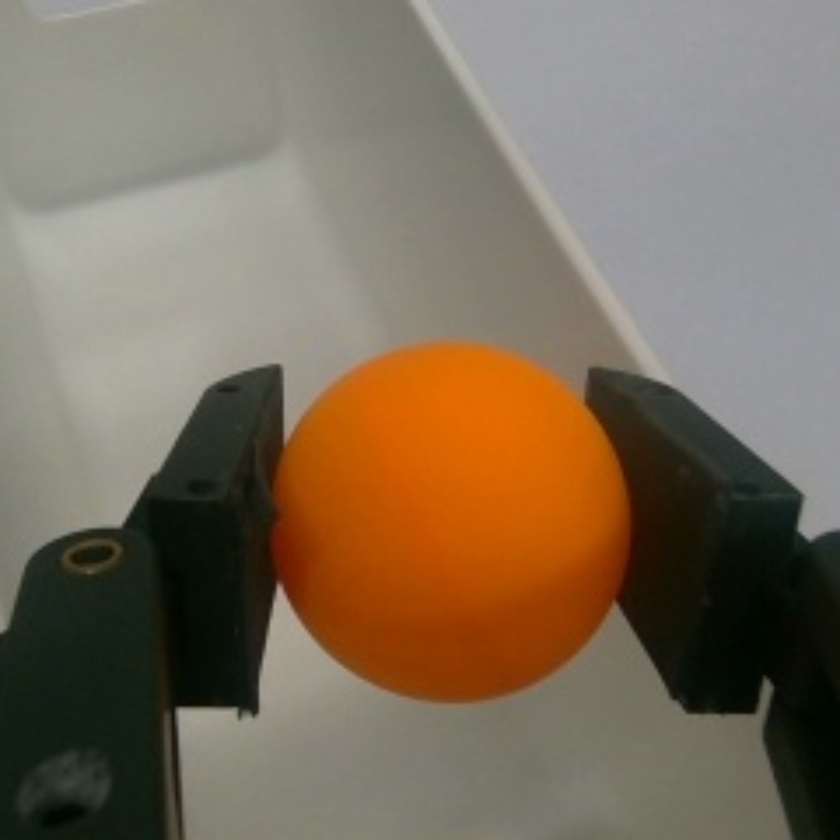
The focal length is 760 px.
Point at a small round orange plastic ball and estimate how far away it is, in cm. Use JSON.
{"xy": [453, 547], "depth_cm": 7.9}
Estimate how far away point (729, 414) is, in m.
0.218
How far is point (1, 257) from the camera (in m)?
0.214
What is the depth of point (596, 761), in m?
0.175
